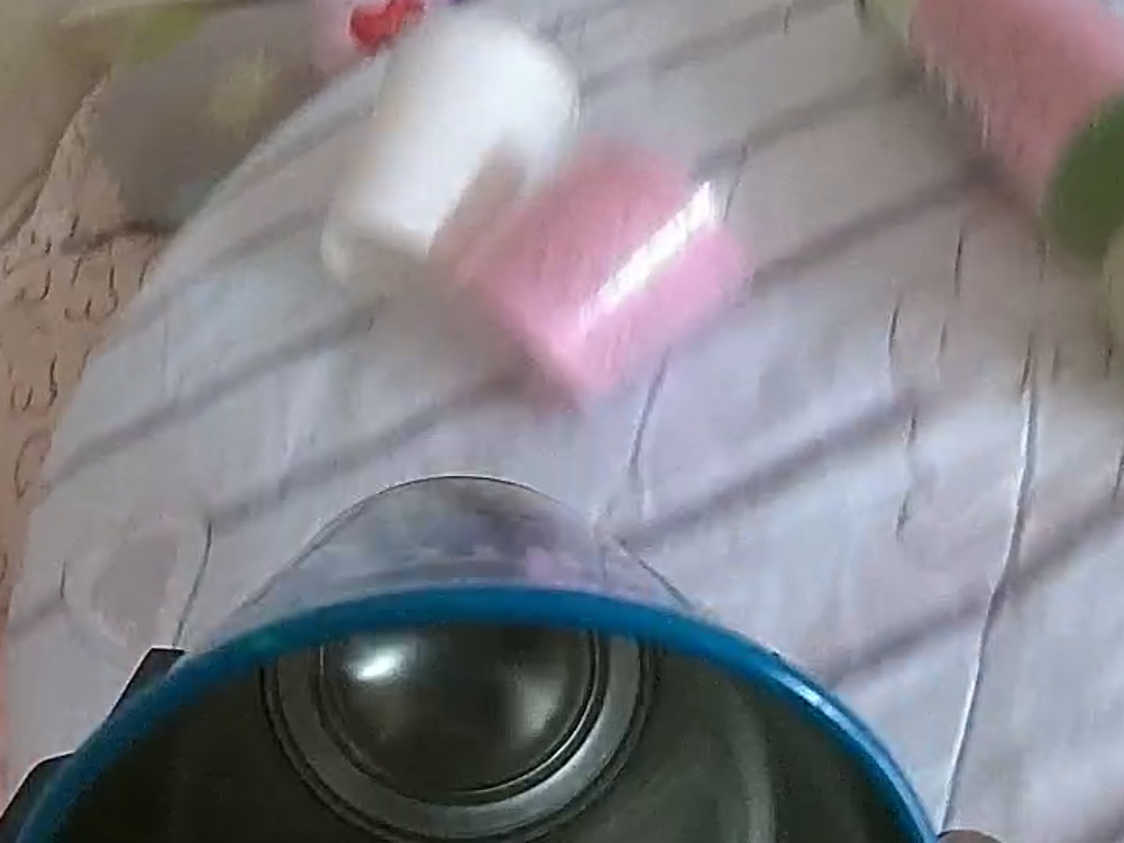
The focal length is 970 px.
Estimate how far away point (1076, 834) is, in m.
0.17
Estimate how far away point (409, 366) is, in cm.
32.1
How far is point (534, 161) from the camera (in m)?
0.32
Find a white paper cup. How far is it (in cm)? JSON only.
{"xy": [480, 106], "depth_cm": 30.5}
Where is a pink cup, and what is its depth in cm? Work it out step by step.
Pixel: (618, 255)
Opposite edges: (541, 187), (675, 343)
Span in the image = sqrt((675 - 541)**2 + (343 - 187)**2) = 206 px
Actual span ~ 5.7 cm
Distance = focal length * actual span / span in the image = 970 * 5.7 / 206 = 26.8 cm
